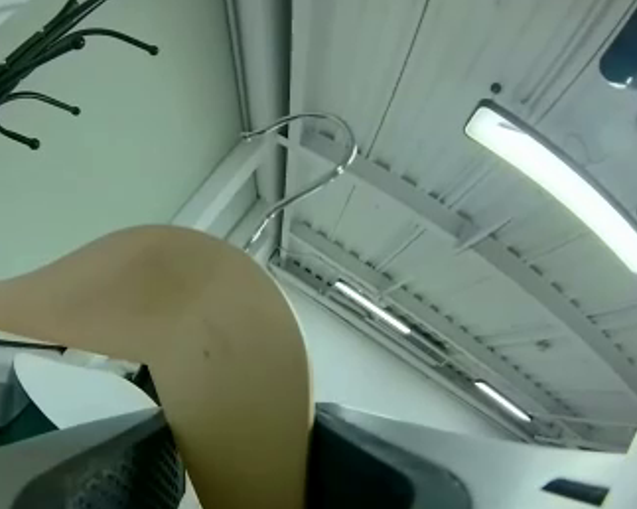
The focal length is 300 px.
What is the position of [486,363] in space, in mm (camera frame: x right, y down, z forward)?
(2331, 1429, 3870)

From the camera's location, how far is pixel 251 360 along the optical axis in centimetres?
8.4

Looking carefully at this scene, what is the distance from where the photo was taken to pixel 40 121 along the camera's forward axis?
68.5cm

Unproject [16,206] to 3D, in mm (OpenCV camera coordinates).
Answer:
(-1087, -202, 733)

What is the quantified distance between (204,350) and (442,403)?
5.225 meters

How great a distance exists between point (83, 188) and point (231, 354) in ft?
4.626

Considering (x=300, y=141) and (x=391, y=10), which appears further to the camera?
(x=300, y=141)

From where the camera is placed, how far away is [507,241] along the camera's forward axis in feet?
7.554

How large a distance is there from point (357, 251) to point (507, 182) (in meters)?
2.149

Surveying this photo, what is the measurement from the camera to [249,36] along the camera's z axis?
1432 mm

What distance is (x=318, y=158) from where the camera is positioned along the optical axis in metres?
2.410

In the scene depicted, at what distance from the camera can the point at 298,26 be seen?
4.572 feet

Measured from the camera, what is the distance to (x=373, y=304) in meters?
4.179

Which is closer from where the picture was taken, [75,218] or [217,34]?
[75,218]

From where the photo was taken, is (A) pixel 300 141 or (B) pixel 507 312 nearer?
(A) pixel 300 141

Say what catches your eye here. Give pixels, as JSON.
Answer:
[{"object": "hanger", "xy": [206, 332]}]

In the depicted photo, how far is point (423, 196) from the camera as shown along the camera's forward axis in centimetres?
238.8

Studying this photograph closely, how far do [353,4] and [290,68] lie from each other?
1.725ft
